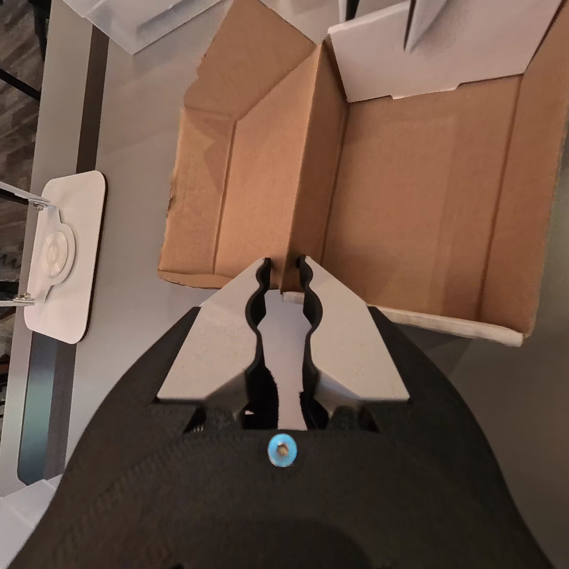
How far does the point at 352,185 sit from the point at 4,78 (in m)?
2.079

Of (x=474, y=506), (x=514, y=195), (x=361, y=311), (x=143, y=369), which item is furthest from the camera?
(x=514, y=195)

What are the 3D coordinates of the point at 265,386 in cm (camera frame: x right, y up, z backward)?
(-1.5, -8.2, -19.1)

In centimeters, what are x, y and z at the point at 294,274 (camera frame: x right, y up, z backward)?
(0.6, 0.6, -14.9)

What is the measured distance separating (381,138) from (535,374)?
168 millimetres

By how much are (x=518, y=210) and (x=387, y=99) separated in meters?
0.114

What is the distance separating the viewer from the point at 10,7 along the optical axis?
8.873 ft

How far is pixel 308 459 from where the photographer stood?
0.048 meters

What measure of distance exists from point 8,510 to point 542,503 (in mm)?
361

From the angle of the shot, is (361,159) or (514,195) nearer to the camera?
(514,195)

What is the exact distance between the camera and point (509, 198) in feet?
0.410

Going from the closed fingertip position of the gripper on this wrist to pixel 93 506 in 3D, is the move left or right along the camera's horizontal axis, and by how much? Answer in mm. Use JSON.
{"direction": "left", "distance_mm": 34}

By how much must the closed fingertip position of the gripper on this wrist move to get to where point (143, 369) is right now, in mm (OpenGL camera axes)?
(-42, -41, 81)

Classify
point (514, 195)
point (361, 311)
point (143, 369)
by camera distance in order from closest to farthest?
point (143, 369)
point (361, 311)
point (514, 195)

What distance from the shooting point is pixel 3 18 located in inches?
109.05

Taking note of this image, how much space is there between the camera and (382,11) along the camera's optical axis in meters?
0.122

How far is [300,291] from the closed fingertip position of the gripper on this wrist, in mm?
22

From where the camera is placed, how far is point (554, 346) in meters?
0.126

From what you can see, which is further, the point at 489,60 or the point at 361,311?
the point at 489,60

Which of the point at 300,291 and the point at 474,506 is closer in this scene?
the point at 474,506

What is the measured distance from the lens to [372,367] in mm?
71

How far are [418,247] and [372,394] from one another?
0.120 meters

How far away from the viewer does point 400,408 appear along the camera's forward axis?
6.0 centimetres

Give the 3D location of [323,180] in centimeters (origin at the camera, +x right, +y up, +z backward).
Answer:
(2.7, 7.1, -16.4)

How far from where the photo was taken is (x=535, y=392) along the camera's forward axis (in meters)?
0.127

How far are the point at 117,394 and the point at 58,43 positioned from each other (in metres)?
0.633

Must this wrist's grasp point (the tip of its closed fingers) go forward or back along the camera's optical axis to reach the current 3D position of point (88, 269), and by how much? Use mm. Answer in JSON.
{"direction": "forward", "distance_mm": 150}
